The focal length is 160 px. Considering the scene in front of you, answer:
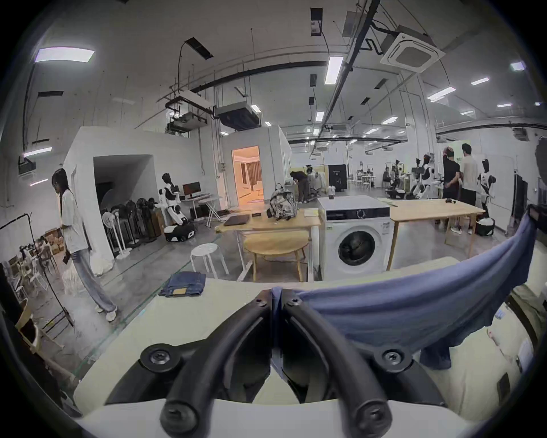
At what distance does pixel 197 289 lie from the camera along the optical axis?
781 mm

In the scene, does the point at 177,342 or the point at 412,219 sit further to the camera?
the point at 412,219

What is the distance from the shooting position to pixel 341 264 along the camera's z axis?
1341 millimetres

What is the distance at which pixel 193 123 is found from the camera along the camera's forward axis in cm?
445.1

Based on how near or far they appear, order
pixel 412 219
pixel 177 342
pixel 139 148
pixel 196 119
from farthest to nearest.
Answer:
pixel 196 119 > pixel 139 148 > pixel 412 219 > pixel 177 342

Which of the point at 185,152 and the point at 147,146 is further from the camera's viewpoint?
the point at 185,152

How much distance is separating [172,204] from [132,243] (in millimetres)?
1782

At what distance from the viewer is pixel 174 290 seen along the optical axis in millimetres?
757

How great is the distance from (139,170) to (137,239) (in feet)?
6.98

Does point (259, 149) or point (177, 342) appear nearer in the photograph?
point (177, 342)

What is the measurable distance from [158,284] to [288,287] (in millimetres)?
2004

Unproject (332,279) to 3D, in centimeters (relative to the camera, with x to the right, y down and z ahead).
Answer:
(54.2, 55.7, 138.3)

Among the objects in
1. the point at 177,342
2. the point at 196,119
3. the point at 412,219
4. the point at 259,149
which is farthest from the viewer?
the point at 259,149

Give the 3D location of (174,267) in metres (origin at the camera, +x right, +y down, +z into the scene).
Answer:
(-1.589, 0.774, 2.206)

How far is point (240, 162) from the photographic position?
255.75 inches

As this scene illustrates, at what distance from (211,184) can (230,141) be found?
1905 mm

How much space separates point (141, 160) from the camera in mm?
3643

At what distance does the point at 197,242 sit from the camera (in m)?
3.20

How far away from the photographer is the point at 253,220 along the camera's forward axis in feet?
5.12

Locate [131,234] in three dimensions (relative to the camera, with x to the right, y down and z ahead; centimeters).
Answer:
(-357.1, 37.3, 304.7)

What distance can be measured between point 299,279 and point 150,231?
4138 mm

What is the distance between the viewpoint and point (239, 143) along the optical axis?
228.97 inches

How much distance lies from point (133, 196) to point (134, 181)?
51.0 centimetres
